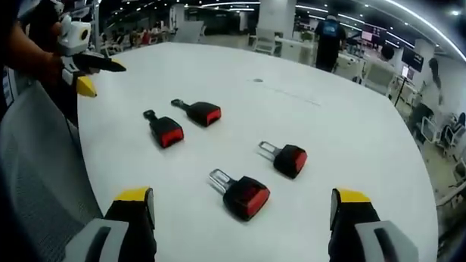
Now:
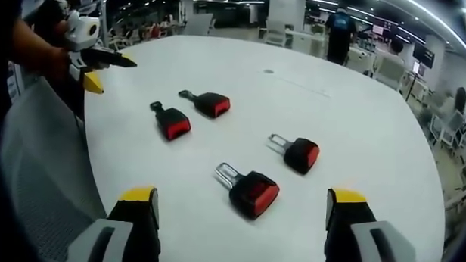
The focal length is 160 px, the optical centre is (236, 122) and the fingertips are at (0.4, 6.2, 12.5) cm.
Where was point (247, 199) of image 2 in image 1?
[240, 202]
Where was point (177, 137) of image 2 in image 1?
[171, 145]
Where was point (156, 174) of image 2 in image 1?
[152, 179]
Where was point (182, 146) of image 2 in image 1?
[176, 154]
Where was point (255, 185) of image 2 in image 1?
[247, 189]
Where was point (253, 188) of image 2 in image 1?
[245, 192]
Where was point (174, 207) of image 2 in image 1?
[170, 213]
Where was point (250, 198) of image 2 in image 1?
[243, 201]
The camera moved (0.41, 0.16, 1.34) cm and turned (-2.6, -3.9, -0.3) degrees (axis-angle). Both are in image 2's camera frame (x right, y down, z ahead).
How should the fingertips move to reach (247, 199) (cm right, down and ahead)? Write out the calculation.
In image 1: (240, 202)
Lens distortion: small
With the camera's turn undone = (240, 202) rotated by (2.6, 3.9, 0.3) degrees = (250, 193)
Disparity in y = 193 − 199 = -6 px, too small to triangulate
Estimated depth ≈ 16.9 cm
Right of the camera ≈ 1.3 cm
Down from the camera ≈ 8.9 cm
From the fingertips = (right, down, depth) − fingertips = (1.3, 8.9, 16.9) − (0.4, 6.2, 12.5) = (0.9, 2.7, 4.4) cm
Between the fingers? no
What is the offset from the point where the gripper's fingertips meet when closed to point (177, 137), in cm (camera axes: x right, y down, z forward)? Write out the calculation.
In image 1: (171, 145)
Lens distortion: small
With the camera's turn undone = (171, 145) rotated by (2.6, 3.9, 0.3) degrees = (184, 137)
Disparity in x = 184 − 177 = 7 px, too small to triangulate
Estimated depth ≈ 28.9 cm
Right of the camera ≈ -11.2 cm
Down from the camera ≈ 2.9 cm
From the fingertips = (right, down, depth) − fingertips = (-11.2, 2.9, 28.9) − (0.4, 6.2, 12.5) = (-11.6, -3.3, 16.4) cm
Between the fingers? no
